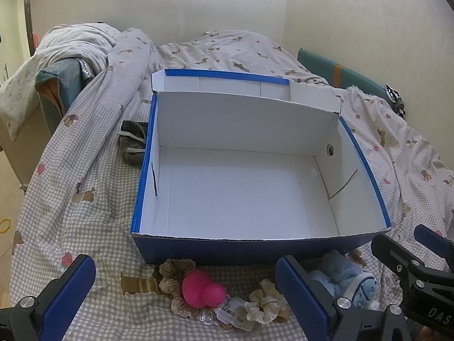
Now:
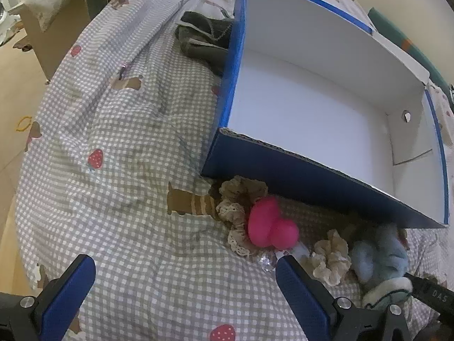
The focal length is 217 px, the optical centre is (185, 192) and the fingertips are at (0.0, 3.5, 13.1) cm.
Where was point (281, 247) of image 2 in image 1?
[214, 305]
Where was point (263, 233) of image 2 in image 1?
[195, 297]
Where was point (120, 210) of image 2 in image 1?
[90, 296]
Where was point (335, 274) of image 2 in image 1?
[267, 313]
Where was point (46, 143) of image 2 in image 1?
[28, 249]
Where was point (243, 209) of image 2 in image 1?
[177, 282]
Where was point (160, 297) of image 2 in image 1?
out of view
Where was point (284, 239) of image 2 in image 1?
[213, 299]
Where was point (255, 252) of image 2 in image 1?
[197, 312]
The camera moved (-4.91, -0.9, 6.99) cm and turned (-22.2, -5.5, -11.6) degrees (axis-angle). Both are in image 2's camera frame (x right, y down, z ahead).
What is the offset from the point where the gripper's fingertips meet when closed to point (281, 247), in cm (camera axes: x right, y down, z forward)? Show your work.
In image 1: (214, 305)
Lens distortion: too large to triangulate
Depth ≈ 17.4 cm
Right of the camera ≈ 8.5 cm
Down from the camera ≈ 4.8 cm
Offset = (right, down, depth) - fingertips = (8.5, 4.8, 17.4) - (0.0, 3.5, 13.1) = (8.5, 1.3, 4.3) cm
Would the fingertips close on that exact spot? no
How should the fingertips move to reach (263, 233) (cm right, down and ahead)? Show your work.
In image 1: (195, 297)
Lens distortion: too large to triangulate
Depth ≈ 17.7 cm
Right of the camera ≈ 6.8 cm
Down from the camera ≈ 3.5 cm
Offset = (right, down, depth) - fingertips = (6.8, 3.5, 17.7) - (0.0, 3.5, 13.1) = (6.8, 0.0, 4.6) cm
Would the fingertips close on that exact spot? no
